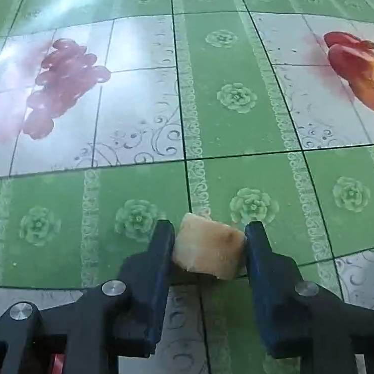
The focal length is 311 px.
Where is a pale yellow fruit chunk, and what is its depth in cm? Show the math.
Position in the image: (208, 252)
Endpoints: (203, 274), (216, 221)
Size in the image = √((216 − 203)² + (274 − 221)²) = 55 px
True size ≈ 1.9 cm
Distance from the camera = focal length × true size ÷ size in the image = 311 × 1.9 ÷ 55 = 10.7 cm
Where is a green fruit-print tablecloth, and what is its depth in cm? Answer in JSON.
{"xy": [237, 102], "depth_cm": 17.5}
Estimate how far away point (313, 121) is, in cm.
17.2
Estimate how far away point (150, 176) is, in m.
0.147
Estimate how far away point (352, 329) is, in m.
0.066
